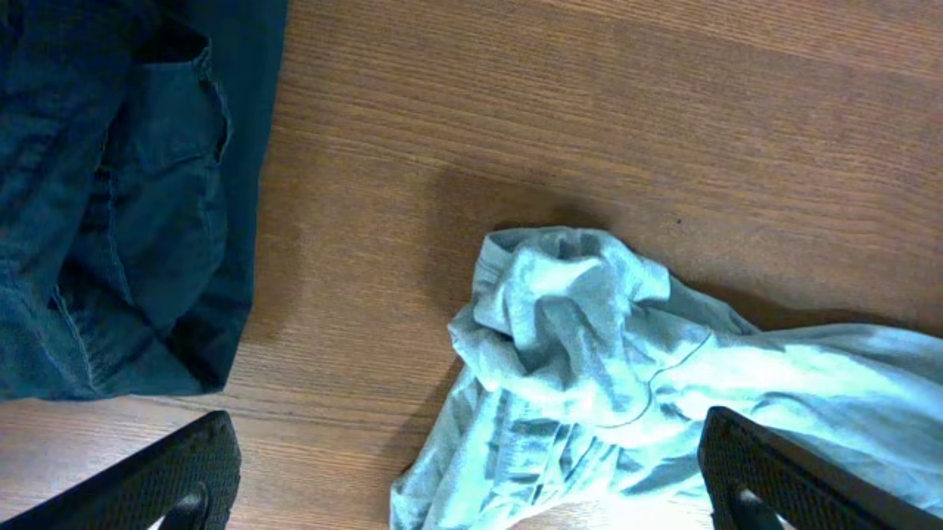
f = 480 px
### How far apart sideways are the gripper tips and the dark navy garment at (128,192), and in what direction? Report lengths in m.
Left by 0.145 metres

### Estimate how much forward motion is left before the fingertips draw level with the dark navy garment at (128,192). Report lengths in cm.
~12.3 centimetres

